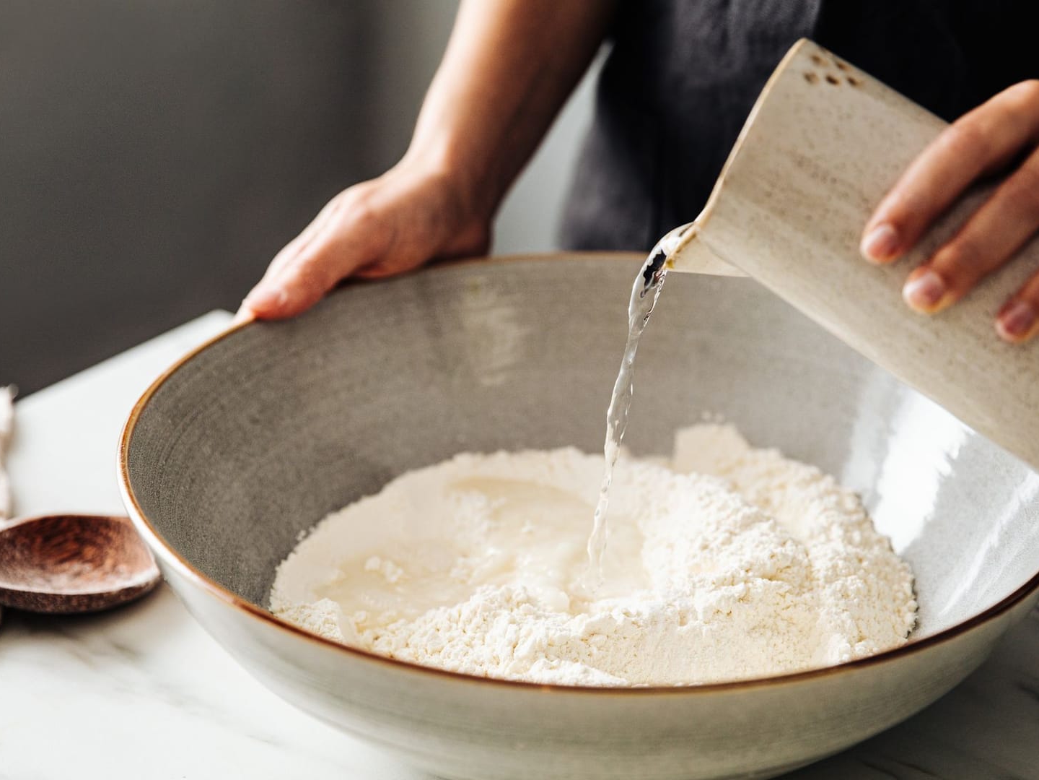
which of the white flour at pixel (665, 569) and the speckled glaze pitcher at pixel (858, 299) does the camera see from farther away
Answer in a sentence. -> Out of the white flour at pixel (665, 569) and the speckled glaze pitcher at pixel (858, 299), the one further from the camera is the white flour.
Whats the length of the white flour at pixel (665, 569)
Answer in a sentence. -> The longest visible dimension of the white flour at pixel (665, 569) is 246 millimetres.
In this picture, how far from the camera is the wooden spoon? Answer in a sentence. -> The wooden spoon appears at a camera distance of 630 millimetres.
